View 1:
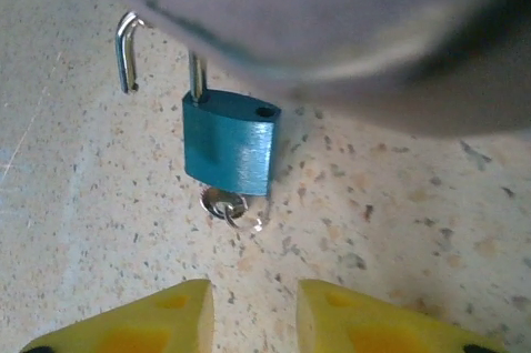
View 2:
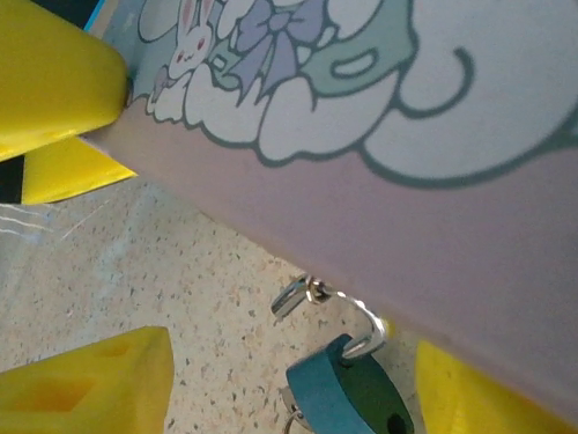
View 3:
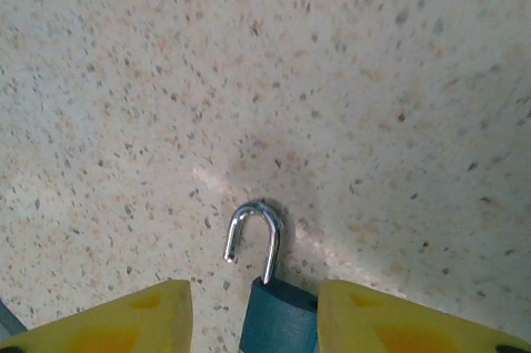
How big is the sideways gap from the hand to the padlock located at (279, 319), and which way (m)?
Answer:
0.008 to the right
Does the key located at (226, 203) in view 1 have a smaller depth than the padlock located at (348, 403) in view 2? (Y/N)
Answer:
N
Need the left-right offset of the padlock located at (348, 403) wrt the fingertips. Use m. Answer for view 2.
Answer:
0.012 to the right
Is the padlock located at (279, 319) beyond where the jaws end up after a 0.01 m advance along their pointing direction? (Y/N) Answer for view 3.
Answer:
Y
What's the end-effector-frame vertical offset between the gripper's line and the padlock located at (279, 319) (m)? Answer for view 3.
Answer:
0.034 down
